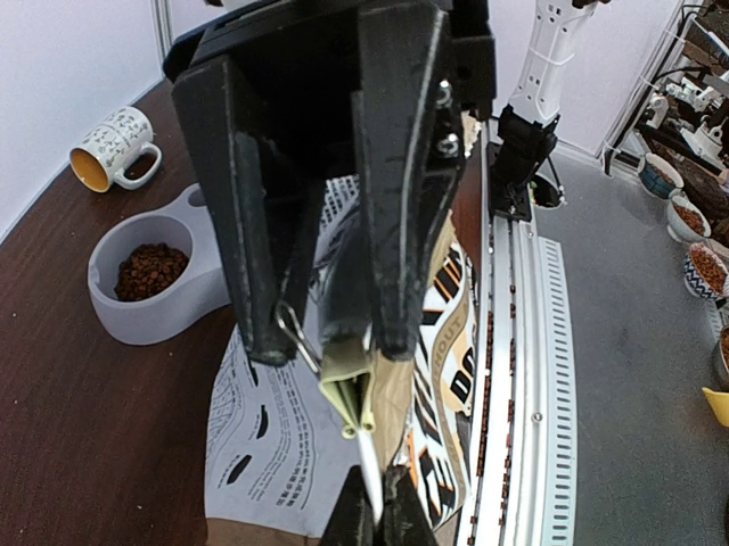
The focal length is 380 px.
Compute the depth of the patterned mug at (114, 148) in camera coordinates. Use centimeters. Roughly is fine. About 44 centimeters.
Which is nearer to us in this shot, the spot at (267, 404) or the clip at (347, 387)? The clip at (347, 387).
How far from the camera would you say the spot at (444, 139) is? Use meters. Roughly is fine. About 0.11 meters.
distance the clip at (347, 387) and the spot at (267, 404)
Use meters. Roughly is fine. About 0.10 meters.
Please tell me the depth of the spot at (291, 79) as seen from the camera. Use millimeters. About 95 millimeters.
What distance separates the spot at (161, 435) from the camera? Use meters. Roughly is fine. About 0.31 meters.
